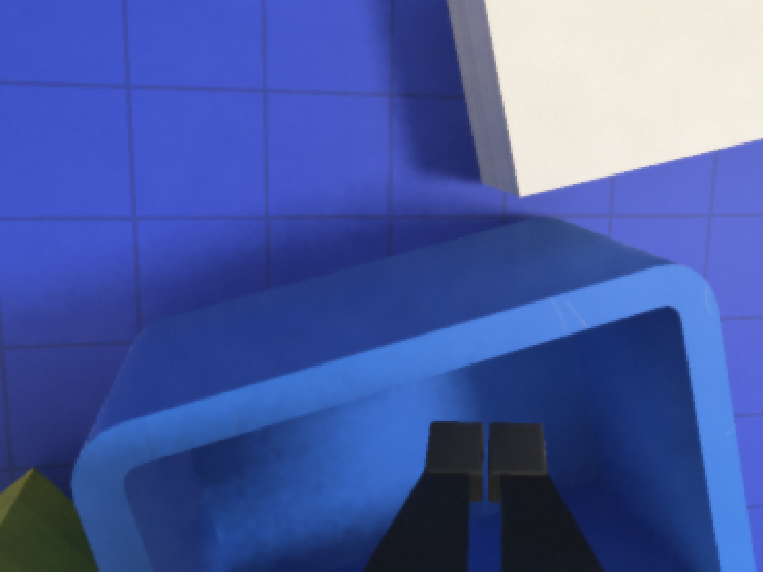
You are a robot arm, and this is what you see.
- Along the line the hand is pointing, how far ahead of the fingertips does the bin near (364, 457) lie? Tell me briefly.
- Close to 3 centimeters.
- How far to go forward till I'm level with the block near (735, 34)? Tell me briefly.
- Around 4 centimeters to go.
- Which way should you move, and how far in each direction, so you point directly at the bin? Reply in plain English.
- 3 centimeters left and 2 centimeters down to line up with the bin.
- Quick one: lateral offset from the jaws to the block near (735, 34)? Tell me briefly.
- 5 centimeters right, more or less.
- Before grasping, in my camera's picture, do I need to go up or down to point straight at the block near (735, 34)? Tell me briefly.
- Move the hand up.
